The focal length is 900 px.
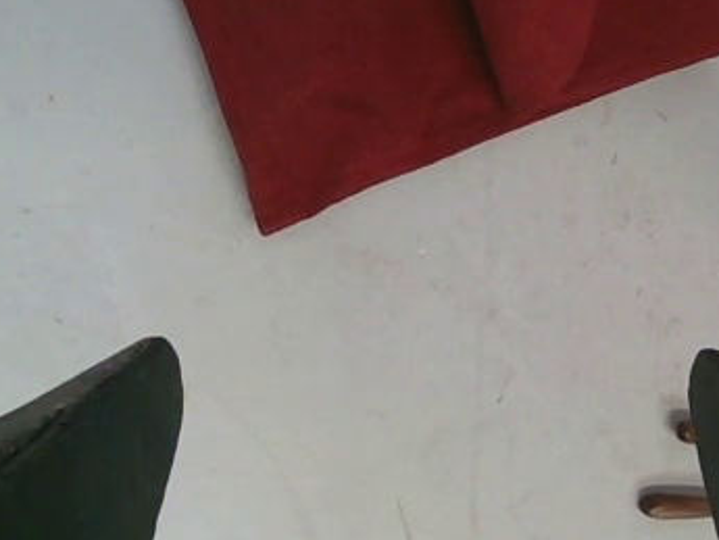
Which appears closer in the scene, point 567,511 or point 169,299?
point 169,299

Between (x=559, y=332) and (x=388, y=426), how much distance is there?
3.60 inches

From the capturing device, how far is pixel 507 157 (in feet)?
1.23

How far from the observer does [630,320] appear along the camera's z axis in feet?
1.33

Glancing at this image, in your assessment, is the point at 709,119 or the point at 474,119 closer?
the point at 474,119

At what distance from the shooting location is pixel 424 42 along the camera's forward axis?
1.158 feet

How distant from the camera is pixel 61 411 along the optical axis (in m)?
0.11

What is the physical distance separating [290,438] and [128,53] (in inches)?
5.81

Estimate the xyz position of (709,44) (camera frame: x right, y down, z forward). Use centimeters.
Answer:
(17.2, -11.0, 42.3)

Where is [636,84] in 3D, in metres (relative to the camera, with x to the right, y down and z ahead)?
(0.130, -0.087, 0.408)

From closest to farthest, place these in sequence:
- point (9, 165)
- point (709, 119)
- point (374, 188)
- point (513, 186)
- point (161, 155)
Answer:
point (9, 165)
point (161, 155)
point (374, 188)
point (513, 186)
point (709, 119)

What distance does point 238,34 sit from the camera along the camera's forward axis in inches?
12.63

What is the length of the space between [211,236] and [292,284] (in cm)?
3.5

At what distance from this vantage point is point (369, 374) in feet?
1.14

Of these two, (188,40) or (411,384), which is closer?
(188,40)

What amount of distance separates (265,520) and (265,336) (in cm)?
6.7

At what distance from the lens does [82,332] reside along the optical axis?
0.995 feet

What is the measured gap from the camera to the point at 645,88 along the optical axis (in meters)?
0.41

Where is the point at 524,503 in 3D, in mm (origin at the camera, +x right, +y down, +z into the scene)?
(71, 100, 381)

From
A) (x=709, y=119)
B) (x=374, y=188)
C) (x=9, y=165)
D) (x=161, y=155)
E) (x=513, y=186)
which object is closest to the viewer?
(x=9, y=165)

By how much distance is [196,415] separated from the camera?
320 mm

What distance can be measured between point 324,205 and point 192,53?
0.232 feet

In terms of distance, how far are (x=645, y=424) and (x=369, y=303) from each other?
155mm
